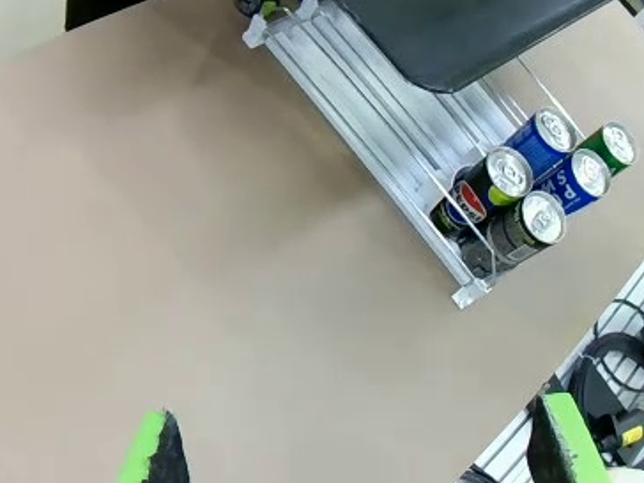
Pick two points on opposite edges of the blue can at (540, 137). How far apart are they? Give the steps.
Physical size ~ 4.8 cm
Edge pixels: (527, 122), (559, 160)
Apparent size = sqrt((559 - 527)**2 + (160 - 122)**2) = 50 px
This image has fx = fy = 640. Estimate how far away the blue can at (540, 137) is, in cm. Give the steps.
Depth = focal length * physical size / apparent size = 640 * 4.8 / 50 = 61.4 cm
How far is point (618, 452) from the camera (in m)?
0.776
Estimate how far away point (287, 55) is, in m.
0.691
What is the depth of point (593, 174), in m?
0.584
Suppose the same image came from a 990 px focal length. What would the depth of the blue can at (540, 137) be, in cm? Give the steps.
Depth = focal length * physical size / apparent size = 990 * 4.8 / 50 = 95.0 cm
